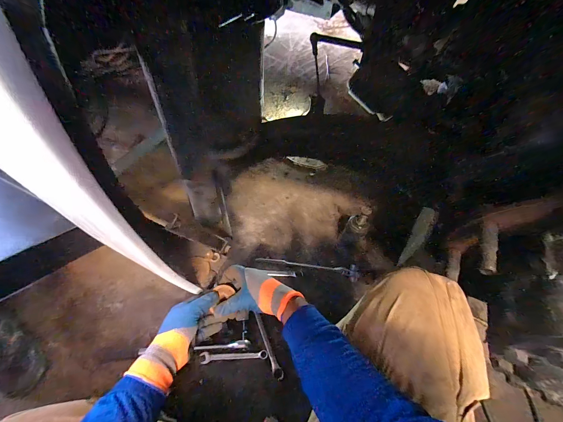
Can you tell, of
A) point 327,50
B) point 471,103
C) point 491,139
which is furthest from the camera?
point 327,50

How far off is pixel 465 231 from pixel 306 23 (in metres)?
2.065

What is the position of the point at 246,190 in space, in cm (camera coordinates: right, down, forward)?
(-14.8, -8.8, 106.7)

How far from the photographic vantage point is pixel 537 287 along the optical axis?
0.362 m

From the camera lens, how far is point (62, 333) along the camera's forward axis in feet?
2.384

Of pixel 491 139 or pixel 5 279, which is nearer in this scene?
pixel 491 139

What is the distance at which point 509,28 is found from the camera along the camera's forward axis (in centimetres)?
46.3

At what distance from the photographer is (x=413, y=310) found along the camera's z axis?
376 millimetres

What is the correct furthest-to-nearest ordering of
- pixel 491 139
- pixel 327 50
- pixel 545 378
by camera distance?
pixel 327 50 > pixel 491 139 > pixel 545 378

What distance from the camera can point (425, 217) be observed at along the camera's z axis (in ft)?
2.246

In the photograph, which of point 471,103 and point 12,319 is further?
point 12,319

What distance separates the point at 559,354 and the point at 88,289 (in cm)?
108.1

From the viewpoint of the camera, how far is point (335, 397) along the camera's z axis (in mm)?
334

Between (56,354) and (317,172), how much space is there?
1050mm

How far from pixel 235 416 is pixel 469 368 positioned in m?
0.594

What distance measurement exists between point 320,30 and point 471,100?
172.8 centimetres

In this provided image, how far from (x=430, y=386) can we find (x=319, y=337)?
0.513ft

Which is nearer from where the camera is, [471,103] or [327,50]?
[471,103]

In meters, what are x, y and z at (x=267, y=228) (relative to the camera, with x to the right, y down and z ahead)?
(-0.052, 0.065, 0.925)

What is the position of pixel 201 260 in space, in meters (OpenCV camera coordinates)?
(-0.164, 0.101, 0.519)

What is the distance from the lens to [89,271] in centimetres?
83.0

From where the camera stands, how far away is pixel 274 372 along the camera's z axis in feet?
2.342

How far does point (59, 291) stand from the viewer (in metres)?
0.768
